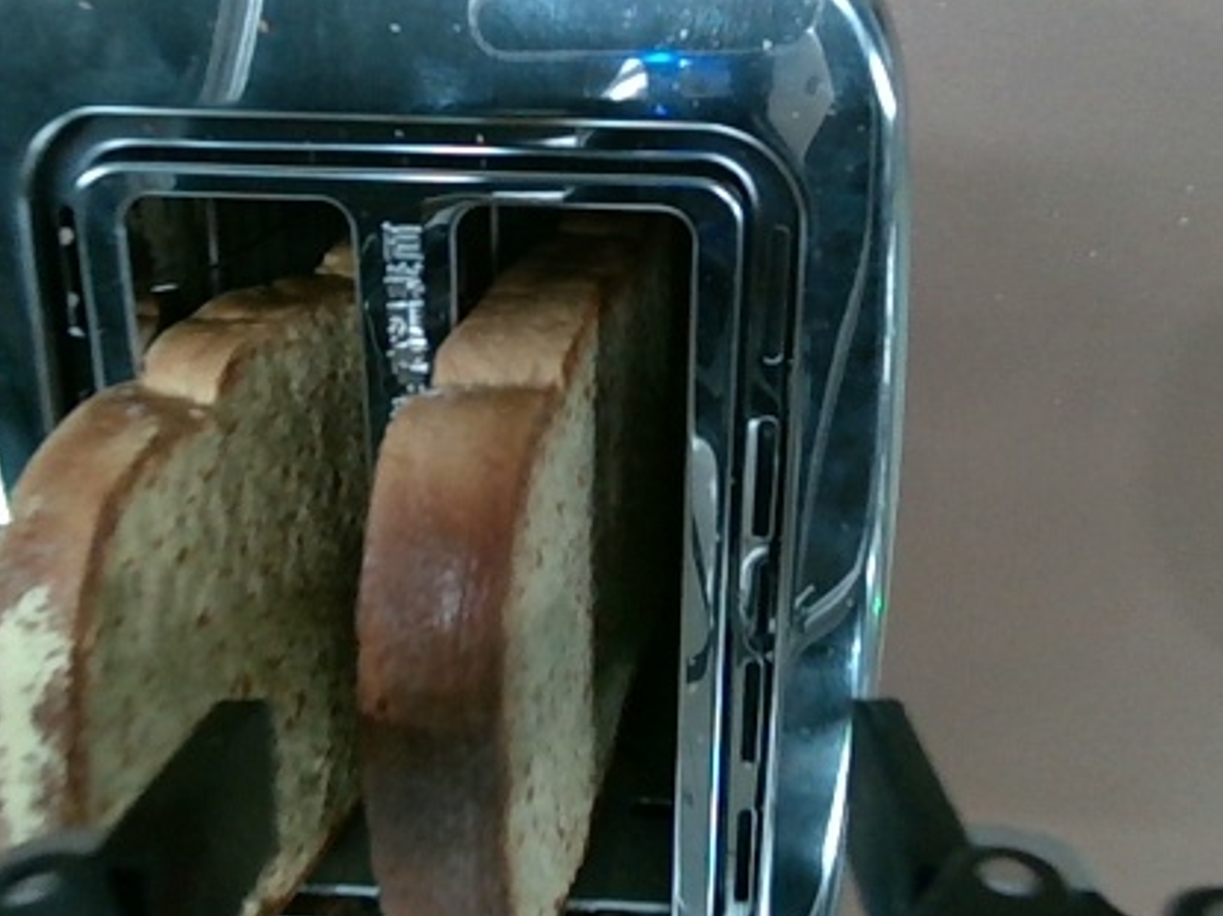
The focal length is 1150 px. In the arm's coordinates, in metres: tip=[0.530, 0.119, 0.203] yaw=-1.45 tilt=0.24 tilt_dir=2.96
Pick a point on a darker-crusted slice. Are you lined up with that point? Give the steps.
Darker-crusted slice: at (490, 646)
Spot straight below the gripper: (561, 726)
Offset right in the image ≈ -0.006 m
Offset up in the image ≈ 0.023 m
Image right, in the arm's axes = (cos(yaw), sin(yaw)) = (cos(-1.45), sin(-1.45)) = (0.121, -0.993)
Image up, in the arm's axes = (-sin(yaw), cos(yaw)) = (0.993, 0.121)
Move = offset right × image right + offset up × image up = -0.006 × (0.121, -0.993) + 0.023 × (0.993, 0.121) = (0.022, 0.009) m
Target = tip + move = (0.530, 0.119) + (0.022, 0.009) = (0.552, 0.128) m
Length of the move = √(0.022² + 0.009²) = 0.024 m
Lined up (within 0.02 m)? 0.024 ≥ 0.02, so no
